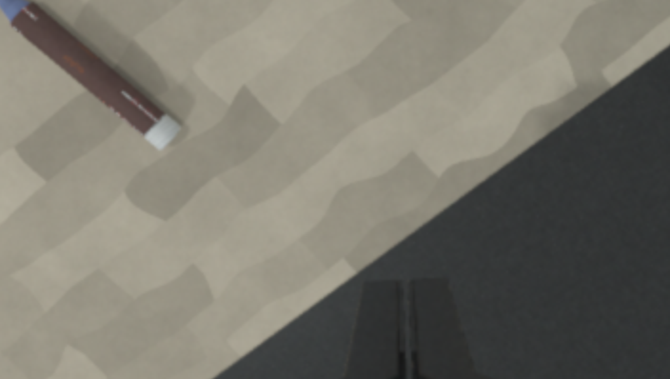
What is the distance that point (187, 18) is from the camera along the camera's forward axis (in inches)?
16.96

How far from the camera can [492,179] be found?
144.0cm

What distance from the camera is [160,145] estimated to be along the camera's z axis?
446 millimetres

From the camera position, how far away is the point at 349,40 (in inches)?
16.88

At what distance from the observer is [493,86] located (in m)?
0.43

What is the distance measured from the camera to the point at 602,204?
1444 mm
